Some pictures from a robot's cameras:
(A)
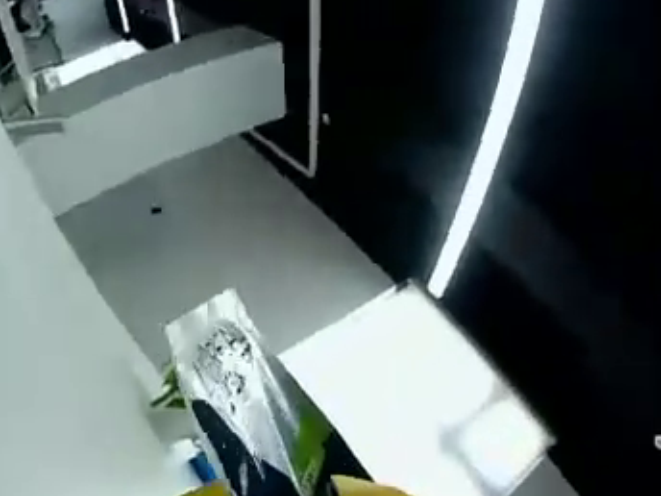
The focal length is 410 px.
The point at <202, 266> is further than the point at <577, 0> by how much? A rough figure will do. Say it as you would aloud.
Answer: six feet
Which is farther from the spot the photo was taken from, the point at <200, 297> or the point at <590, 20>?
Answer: the point at <200, 297>
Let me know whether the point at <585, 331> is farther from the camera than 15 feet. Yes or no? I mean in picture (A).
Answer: no
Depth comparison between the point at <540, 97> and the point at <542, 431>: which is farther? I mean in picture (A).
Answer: the point at <542, 431>
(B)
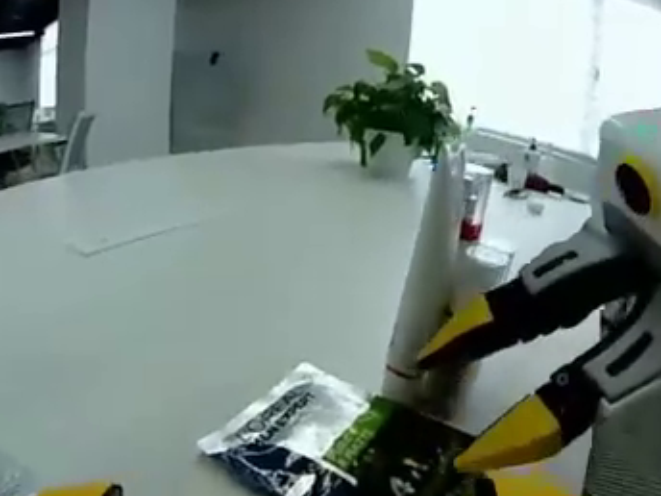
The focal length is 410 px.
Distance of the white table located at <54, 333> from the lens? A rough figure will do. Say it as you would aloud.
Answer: one foot
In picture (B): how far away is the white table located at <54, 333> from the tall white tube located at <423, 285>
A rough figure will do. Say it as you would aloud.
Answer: one foot
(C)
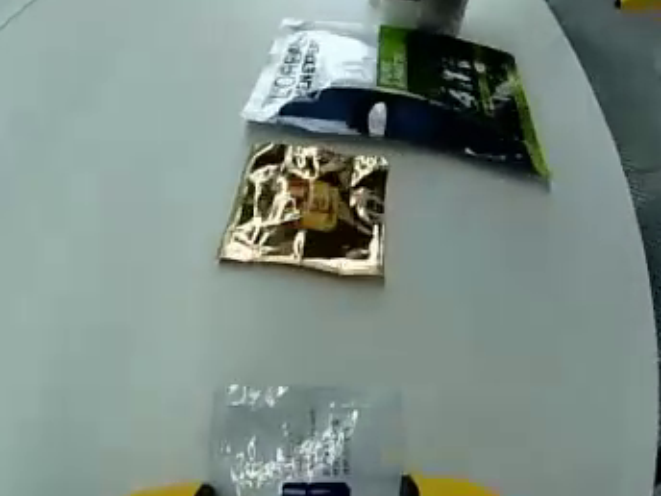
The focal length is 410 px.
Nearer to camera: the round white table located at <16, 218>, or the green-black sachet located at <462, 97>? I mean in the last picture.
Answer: the round white table
